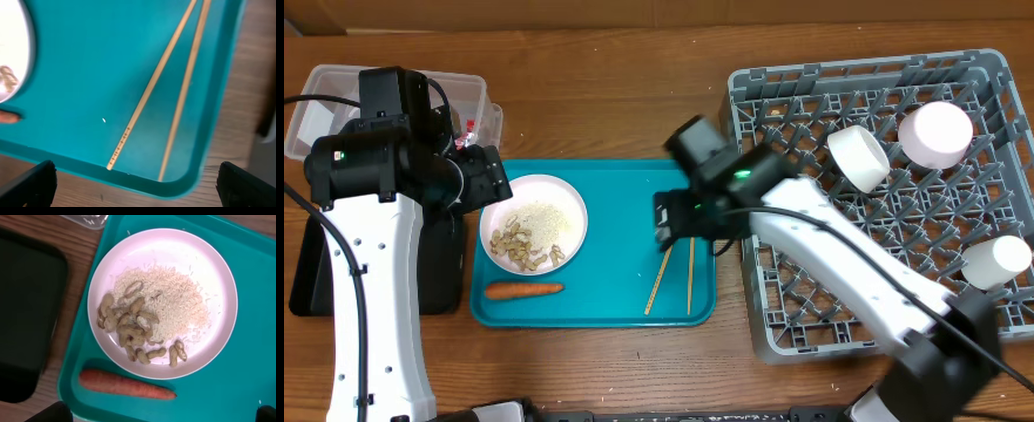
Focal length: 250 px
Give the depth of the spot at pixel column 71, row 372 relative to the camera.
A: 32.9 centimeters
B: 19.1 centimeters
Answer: A: 32.9 centimeters
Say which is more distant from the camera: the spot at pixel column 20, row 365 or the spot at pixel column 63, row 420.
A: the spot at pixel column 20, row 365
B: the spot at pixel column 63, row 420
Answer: A: the spot at pixel column 20, row 365
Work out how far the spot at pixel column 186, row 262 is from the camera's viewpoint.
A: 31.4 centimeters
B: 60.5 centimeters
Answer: A: 31.4 centimeters
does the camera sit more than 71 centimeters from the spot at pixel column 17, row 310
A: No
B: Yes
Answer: A: No
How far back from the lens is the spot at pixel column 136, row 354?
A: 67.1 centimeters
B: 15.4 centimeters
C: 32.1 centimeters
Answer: C: 32.1 centimeters
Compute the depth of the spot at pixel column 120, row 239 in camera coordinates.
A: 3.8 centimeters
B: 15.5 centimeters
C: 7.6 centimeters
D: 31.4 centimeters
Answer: D: 31.4 centimeters
